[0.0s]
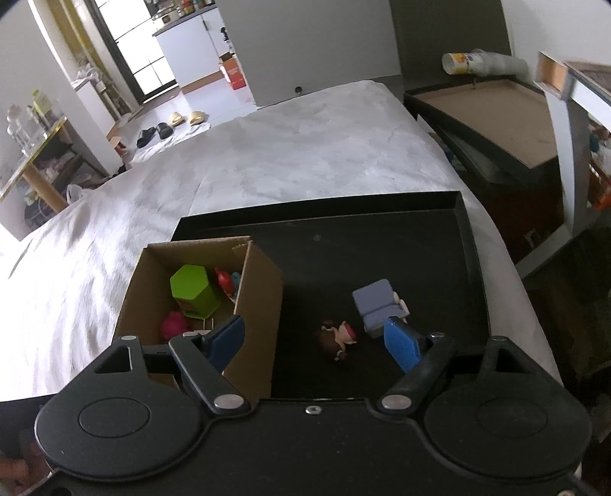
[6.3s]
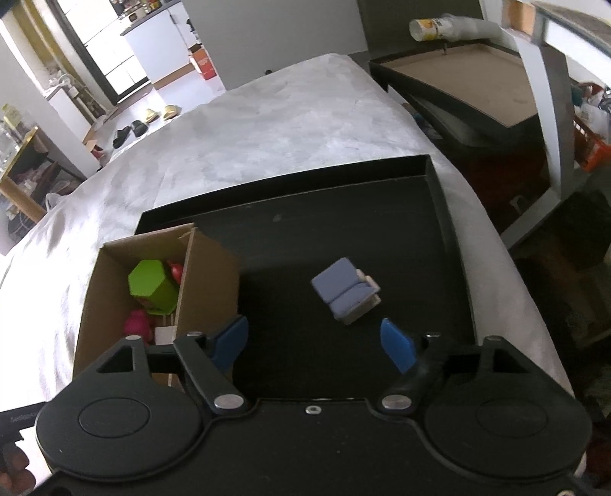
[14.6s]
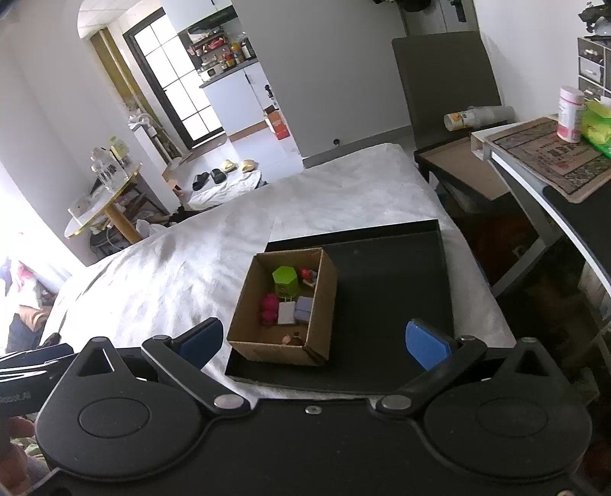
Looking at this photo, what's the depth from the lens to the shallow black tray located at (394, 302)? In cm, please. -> 49.9 cm
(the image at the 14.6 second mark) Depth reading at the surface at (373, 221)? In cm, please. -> 66.1 cm
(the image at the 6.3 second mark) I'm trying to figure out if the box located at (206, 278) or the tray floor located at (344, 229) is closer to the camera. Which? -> the box
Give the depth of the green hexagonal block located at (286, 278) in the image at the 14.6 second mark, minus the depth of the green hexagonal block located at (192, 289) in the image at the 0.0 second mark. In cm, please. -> 26.1 cm
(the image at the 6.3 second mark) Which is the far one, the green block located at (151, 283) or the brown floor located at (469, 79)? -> the brown floor
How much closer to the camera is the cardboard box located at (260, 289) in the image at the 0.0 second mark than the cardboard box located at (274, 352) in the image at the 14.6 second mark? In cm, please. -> 17.9 cm
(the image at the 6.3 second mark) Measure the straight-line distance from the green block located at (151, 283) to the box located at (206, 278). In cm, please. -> 8.7 cm
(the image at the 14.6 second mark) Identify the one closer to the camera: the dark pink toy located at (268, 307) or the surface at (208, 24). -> the dark pink toy located at (268, 307)
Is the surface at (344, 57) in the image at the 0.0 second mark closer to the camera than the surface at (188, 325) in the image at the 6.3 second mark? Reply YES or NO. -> NO
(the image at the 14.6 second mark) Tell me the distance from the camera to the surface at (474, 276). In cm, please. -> 46.6 cm
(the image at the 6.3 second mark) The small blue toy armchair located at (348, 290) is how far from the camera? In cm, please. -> 23.0 cm
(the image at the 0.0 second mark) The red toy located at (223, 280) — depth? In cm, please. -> 28.9 cm
